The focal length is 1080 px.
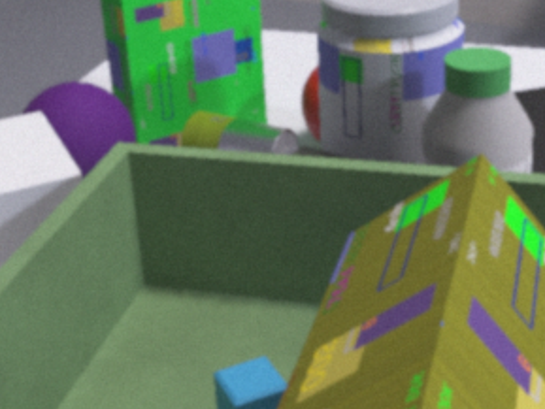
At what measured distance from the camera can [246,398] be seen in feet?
1.36

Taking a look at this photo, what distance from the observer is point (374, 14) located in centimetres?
50.1

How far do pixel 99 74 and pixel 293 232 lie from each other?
345 mm

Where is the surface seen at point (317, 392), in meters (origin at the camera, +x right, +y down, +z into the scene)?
(0.014, 0.058, 0.340)

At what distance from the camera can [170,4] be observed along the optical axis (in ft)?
2.04

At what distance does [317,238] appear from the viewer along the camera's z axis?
488 millimetres

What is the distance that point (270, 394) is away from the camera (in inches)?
16.42

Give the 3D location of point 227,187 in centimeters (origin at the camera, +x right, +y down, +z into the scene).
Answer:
(-2.0, -0.8, 48.8)

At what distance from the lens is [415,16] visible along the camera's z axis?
50.1 cm

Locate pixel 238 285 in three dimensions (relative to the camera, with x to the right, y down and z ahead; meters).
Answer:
(-0.016, 0.038, 0.513)

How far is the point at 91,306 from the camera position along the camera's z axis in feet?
1.55

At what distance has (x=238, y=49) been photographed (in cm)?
65.7

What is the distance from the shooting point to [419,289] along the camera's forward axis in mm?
349

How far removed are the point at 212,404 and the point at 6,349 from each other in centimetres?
8.9
